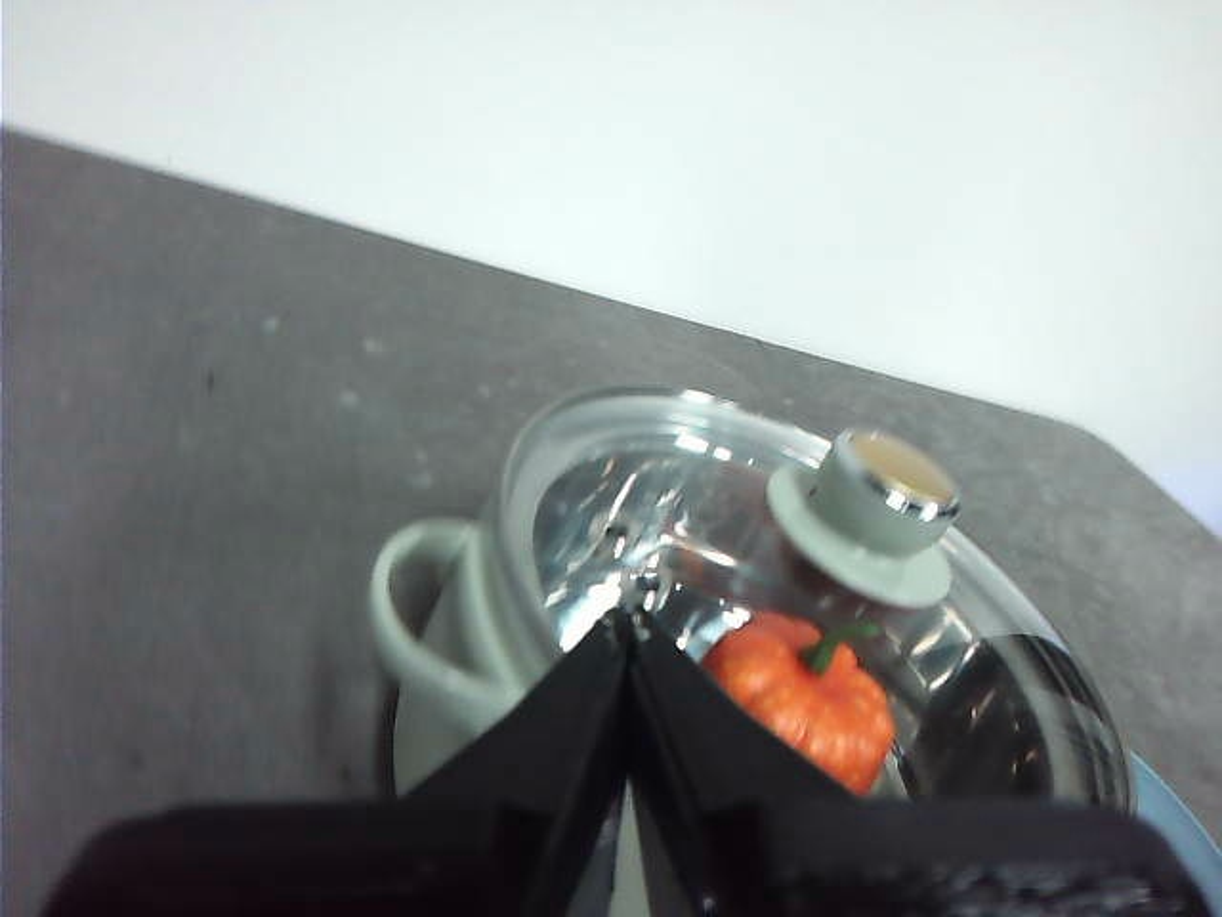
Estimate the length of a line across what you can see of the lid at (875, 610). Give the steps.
Real span ≈ 24.6 cm
Edges: (514, 446), (1108, 716)
Apparent span = √((1108 - 514)² + (716 - 446)²) = 652 px
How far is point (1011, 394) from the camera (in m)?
1.097
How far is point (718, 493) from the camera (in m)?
0.403
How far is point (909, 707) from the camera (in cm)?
38.8
